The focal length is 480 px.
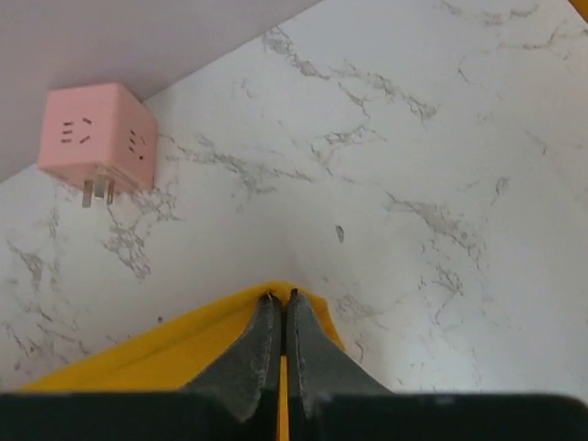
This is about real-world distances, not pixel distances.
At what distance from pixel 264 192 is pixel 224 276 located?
0.067m

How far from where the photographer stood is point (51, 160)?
1.055ft

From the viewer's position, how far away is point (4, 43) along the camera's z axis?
29.2 cm

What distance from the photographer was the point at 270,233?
1.115 feet

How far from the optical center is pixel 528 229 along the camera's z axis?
12.11 inches

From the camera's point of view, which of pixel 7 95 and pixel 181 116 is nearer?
pixel 7 95

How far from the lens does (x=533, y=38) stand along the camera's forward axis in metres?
0.342

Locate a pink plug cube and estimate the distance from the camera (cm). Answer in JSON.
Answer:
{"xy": [97, 137], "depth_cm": 31.9}

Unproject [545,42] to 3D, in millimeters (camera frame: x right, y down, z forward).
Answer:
(178, -126, 339)

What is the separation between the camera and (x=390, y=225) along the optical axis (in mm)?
325

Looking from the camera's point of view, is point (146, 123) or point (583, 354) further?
point (146, 123)

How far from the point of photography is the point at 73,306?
0.354 meters

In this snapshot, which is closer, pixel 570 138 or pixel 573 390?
pixel 573 390

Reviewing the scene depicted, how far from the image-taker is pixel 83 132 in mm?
322

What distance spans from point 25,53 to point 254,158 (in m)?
0.163

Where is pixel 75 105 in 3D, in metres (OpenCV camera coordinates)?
(-0.150, -0.079, 0.329)

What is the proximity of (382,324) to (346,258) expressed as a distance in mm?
50

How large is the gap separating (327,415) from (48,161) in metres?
0.339
